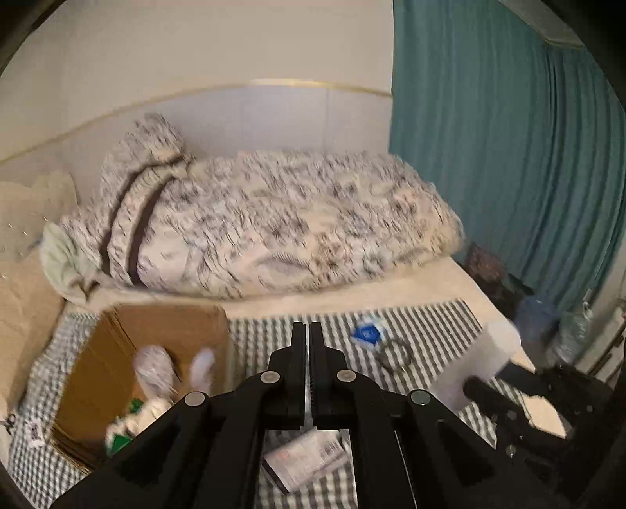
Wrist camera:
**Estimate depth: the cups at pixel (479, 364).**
12.2 cm

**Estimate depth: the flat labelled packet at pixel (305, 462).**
26.1 cm

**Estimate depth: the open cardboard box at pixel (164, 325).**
33.3 cm

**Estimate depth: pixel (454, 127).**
102.9 cm

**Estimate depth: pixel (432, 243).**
62.9 cm

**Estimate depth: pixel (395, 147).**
112.0 cm

